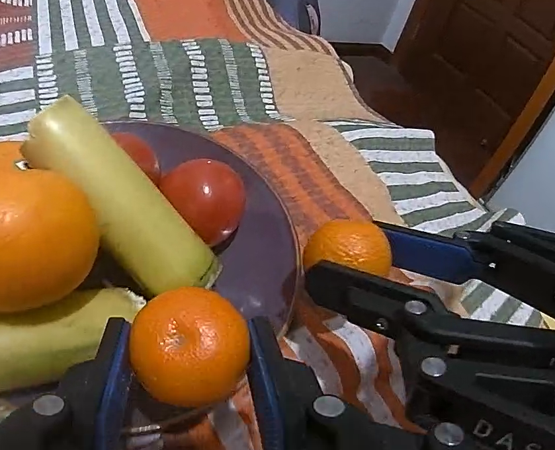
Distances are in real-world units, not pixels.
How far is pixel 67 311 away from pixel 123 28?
30.1 cm

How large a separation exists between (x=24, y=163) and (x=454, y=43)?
2.089 m

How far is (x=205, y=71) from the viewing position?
1.147ft

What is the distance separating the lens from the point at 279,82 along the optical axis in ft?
1.309

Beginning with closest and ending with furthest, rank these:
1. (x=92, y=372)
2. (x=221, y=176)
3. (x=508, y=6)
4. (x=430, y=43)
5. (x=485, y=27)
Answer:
(x=92, y=372), (x=221, y=176), (x=508, y=6), (x=485, y=27), (x=430, y=43)

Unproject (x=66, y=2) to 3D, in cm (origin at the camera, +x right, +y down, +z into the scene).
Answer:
(-20.4, -23.3, 33.1)

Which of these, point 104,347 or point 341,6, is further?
point 341,6

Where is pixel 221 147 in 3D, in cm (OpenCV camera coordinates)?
(-3.5, -4.9, 25.4)

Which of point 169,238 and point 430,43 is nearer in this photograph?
point 169,238

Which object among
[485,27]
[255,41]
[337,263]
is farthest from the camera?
[485,27]

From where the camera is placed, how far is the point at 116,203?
15.7 cm

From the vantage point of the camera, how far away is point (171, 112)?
0.325 metres

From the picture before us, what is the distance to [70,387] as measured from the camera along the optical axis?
0.258ft

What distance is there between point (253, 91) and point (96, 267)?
0.269 metres

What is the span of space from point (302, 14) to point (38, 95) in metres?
1.208

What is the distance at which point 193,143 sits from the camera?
25.4 cm

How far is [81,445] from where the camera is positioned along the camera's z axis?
64 millimetres

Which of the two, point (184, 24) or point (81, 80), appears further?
point (184, 24)

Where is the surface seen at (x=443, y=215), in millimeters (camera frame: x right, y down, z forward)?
(140, -8, 320)

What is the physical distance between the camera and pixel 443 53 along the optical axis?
182.8 cm

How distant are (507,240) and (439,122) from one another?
1916mm

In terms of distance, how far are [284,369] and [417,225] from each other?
0.225 m

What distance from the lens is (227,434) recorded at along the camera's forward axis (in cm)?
15.8
